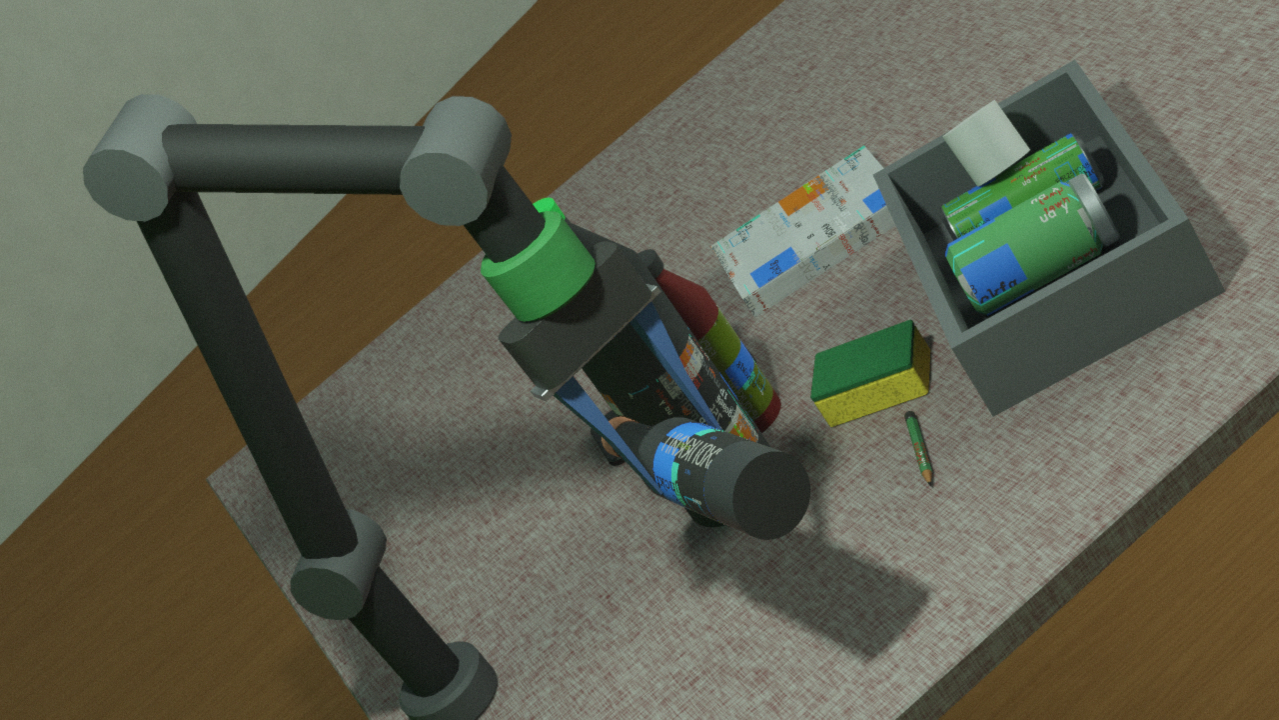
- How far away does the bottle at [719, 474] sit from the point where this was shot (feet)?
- Looks like 4.6 feet.
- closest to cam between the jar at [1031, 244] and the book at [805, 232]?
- That would be the jar.
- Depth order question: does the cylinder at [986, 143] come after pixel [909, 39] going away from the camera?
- no
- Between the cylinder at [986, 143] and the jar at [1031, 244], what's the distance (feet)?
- Straight line: 0.4 feet.
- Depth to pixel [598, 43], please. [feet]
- About 15.1 feet.
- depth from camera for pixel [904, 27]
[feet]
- About 7.2 feet from the camera.
